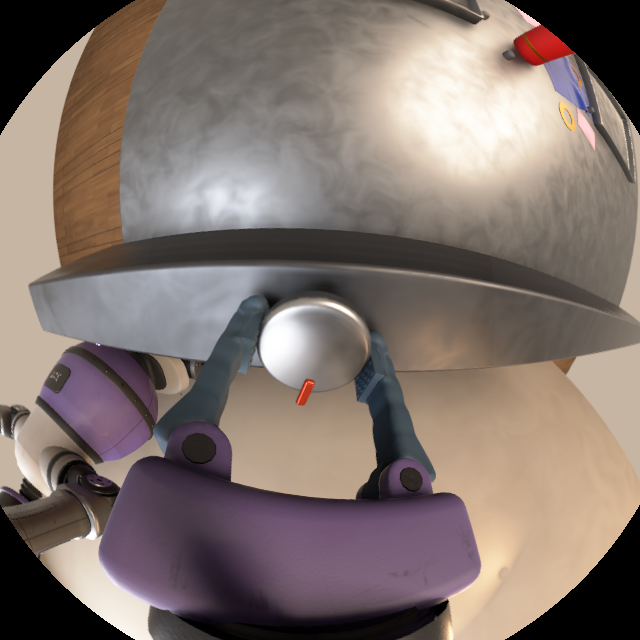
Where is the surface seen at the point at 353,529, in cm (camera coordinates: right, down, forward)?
(0.7, 4.1, 3.0)

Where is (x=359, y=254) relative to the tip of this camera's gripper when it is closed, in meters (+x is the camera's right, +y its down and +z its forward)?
(0.031, -0.053, 0.008)

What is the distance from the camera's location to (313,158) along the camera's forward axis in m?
0.261

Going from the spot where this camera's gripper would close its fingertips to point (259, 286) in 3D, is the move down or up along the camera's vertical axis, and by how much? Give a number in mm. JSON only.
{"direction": "up", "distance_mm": 29}

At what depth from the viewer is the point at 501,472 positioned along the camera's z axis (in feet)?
2.071

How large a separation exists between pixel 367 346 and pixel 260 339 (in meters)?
0.053

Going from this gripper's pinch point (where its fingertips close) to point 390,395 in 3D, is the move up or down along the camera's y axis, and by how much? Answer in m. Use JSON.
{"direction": "down", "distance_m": 0.025}

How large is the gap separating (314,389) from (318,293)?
2.18 inches

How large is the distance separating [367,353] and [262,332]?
0.175 feet

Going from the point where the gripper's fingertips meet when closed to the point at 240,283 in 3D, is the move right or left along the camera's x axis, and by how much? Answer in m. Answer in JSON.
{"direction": "left", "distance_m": 0.042}

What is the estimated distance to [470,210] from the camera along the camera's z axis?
28.5 centimetres

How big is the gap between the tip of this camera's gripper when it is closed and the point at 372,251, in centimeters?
7.9

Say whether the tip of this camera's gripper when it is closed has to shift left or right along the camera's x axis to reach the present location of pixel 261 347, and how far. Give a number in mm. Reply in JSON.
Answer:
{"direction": "left", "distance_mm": 25}

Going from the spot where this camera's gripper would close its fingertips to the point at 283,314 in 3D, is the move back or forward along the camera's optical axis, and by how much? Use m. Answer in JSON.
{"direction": "back", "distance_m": 0.036}

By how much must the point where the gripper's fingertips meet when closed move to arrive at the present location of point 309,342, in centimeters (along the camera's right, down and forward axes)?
(0.0, 0.2, -2.9)

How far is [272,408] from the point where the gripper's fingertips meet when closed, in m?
1.037

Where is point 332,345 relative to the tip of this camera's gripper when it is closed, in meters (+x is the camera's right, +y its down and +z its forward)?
(0.011, 0.003, -0.028)

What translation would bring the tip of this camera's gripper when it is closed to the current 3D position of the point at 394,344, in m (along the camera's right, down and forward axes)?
(0.055, 0.007, 0.008)

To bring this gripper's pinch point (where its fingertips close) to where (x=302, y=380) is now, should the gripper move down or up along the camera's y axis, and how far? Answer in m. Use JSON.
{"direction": "down", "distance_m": 0.024}

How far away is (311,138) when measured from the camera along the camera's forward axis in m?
0.245
